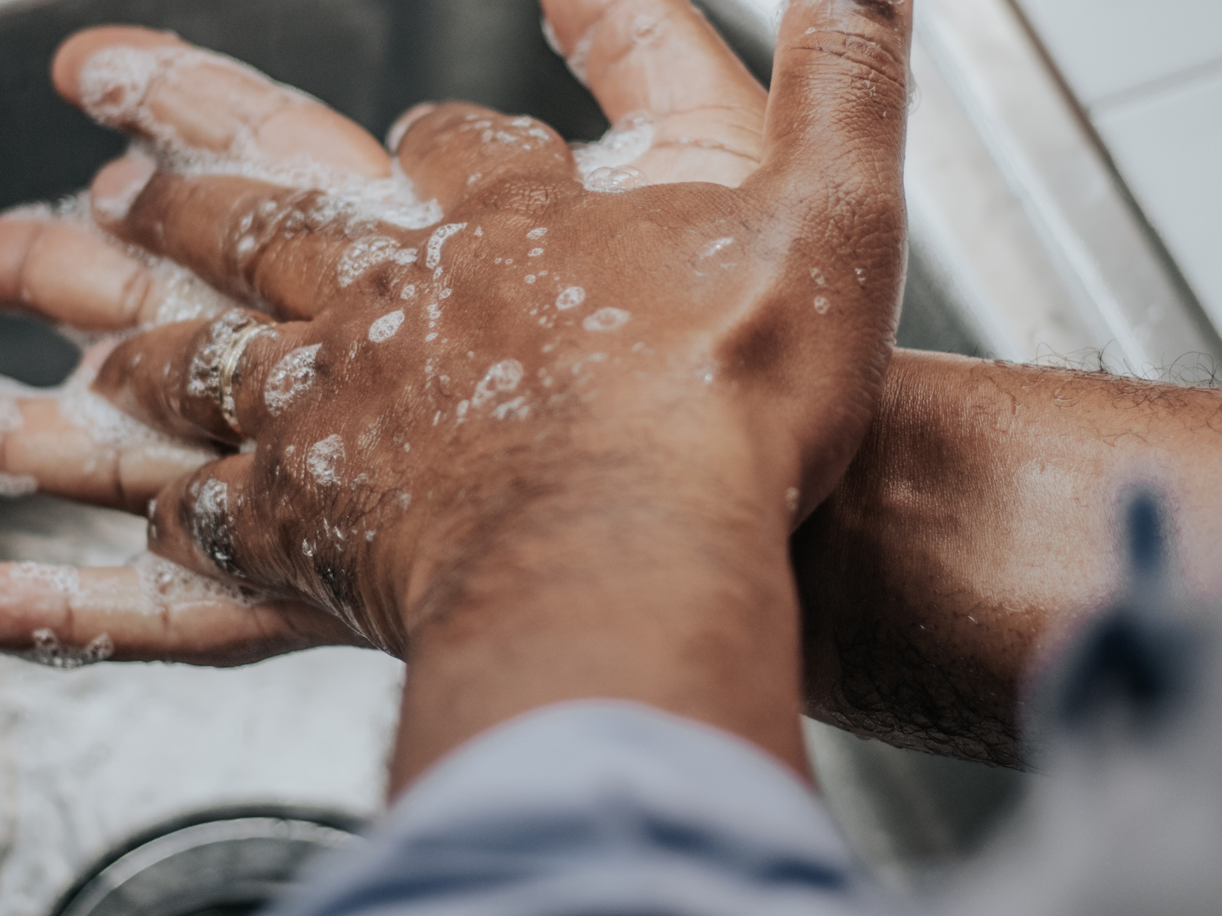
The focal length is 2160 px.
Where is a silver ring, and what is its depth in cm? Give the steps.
Pixel: (232, 366)
Edge pixels: (223, 420), (249, 322)
Apparent size = sqrt((249 - 223)^2 + (420 - 322)^2) = 101 px
Physical size: about 2.1 cm
Depth = focal length * physical size / apparent size = 2160 * 2.1 / 101 = 44.9 cm
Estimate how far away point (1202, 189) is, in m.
0.497
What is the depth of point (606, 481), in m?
0.349
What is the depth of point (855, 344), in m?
0.375
